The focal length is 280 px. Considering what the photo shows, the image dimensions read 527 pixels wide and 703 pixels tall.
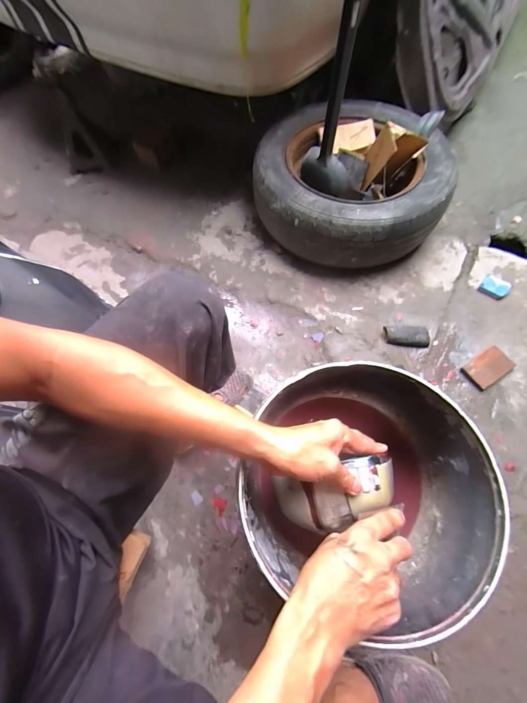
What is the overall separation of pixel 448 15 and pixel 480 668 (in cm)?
164.2

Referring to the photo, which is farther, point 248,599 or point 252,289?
point 252,289

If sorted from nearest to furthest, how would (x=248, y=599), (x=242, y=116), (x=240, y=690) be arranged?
1. (x=240, y=690)
2. (x=248, y=599)
3. (x=242, y=116)

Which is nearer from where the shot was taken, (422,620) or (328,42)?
(422,620)

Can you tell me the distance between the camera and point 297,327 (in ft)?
2.704

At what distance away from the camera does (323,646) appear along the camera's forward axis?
24.2cm

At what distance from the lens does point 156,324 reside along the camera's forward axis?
32.3cm

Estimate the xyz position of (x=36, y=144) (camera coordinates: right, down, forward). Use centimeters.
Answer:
(-91.6, -83.4, 112.9)

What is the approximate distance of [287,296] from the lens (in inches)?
33.71

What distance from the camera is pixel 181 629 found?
0.583 metres

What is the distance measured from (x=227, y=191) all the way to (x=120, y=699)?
4.628 ft

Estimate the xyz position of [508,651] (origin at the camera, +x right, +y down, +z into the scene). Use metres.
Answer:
(0.470, 0.574, 0.536)

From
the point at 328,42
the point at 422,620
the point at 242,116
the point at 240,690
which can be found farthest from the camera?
the point at 242,116

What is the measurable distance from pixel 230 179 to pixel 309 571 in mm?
1307

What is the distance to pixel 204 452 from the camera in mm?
690

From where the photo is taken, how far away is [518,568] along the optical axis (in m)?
0.593

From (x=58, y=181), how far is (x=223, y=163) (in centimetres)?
62.6

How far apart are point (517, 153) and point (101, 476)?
5.525 ft

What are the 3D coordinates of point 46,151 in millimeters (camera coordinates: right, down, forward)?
(-863, -795, 1114)

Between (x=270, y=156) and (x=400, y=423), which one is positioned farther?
(x=270, y=156)

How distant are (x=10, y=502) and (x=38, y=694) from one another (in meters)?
0.173

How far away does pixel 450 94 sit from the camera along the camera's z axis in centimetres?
98.2

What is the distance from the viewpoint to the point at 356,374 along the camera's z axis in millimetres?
410
